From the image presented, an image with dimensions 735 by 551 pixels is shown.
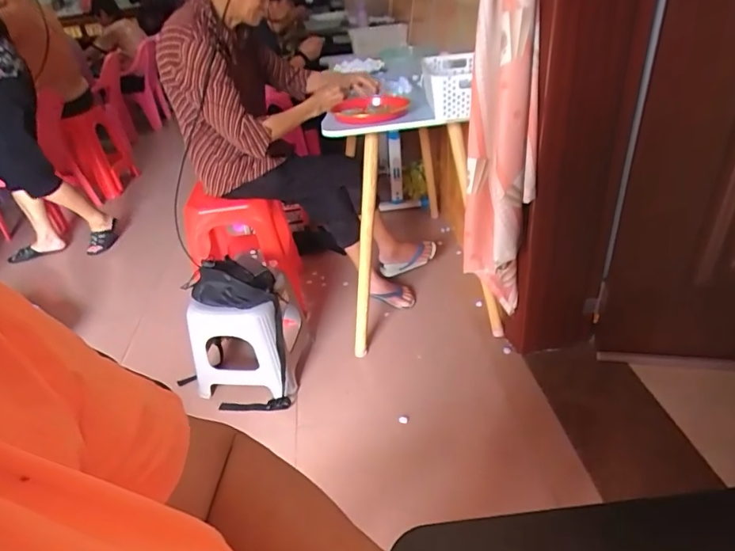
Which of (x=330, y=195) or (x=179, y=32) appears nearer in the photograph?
(x=179, y=32)

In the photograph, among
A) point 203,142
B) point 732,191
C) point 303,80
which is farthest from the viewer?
point 303,80

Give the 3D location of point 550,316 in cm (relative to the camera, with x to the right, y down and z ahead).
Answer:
(58.4, 13.1, 154.9)

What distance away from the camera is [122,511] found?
0.195 metres

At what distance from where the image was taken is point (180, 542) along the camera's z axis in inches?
8.19

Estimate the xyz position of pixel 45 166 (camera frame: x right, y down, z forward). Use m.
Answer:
(-1.247, -0.422, 1.875)

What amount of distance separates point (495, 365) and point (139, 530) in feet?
4.698

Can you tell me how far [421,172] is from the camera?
2.413 metres

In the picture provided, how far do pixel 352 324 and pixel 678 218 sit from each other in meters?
0.990

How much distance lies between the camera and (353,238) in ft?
5.531

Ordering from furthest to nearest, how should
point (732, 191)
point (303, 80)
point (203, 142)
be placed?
1. point (303, 80)
2. point (203, 142)
3. point (732, 191)

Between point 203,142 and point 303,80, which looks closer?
point 203,142

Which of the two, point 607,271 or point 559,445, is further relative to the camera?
point 607,271

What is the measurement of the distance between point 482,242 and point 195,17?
94.6 cm

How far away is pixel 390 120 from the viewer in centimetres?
124.2

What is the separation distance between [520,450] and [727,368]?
0.638m

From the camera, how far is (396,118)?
1267 mm

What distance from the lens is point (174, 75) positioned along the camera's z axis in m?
1.248

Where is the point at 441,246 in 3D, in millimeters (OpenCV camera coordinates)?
(337, -132, 2203)

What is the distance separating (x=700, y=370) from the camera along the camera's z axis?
1.365m

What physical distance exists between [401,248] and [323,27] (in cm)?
149.2

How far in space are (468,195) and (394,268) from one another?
0.628 meters

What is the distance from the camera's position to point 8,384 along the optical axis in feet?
0.596
